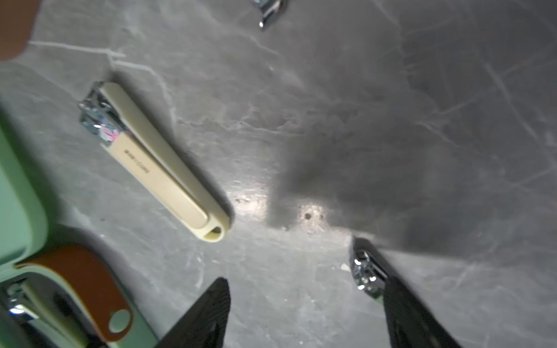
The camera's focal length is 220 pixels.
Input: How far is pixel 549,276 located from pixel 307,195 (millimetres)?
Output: about 117 mm
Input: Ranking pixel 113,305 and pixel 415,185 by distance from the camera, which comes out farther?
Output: pixel 113,305
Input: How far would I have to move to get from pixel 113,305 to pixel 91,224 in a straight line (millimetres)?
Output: about 51 mm
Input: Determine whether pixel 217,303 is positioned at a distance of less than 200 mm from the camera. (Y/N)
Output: Y
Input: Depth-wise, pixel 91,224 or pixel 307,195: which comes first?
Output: pixel 307,195
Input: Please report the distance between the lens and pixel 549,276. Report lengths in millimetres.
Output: about 98 mm
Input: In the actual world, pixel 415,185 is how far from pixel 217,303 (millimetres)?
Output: about 96 mm
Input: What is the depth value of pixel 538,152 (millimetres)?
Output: about 83 mm
